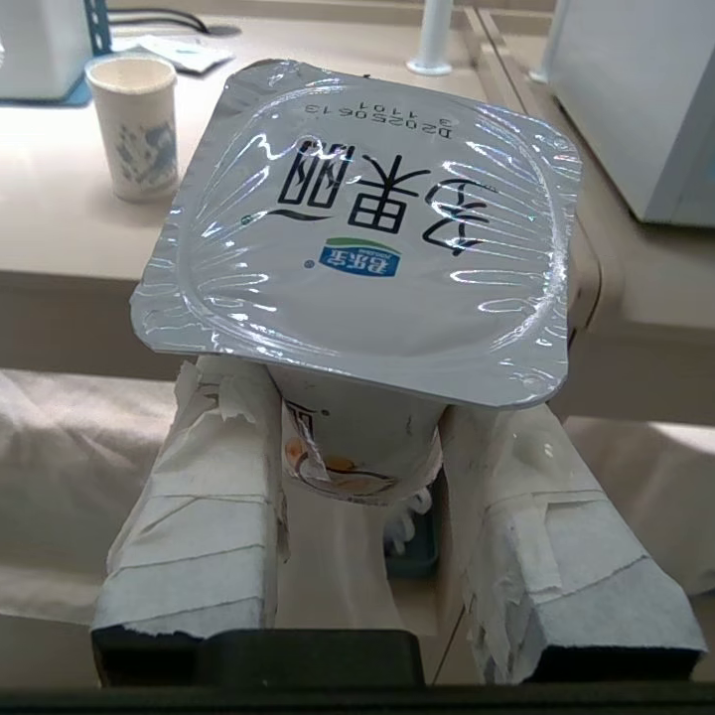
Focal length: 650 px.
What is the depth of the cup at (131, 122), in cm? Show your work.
Physical span ≈ 11.2 cm
Opposite edges: (130, 55), (133, 200)
Apparent span = √((133 - 130)² + (200 - 55)²) = 145 px
Depth = focal length · physical span / apparent span = 650 · 11.2 / 145 = 50.2 cm
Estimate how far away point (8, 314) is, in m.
0.468
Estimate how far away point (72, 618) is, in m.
0.788
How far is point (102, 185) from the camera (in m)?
0.541
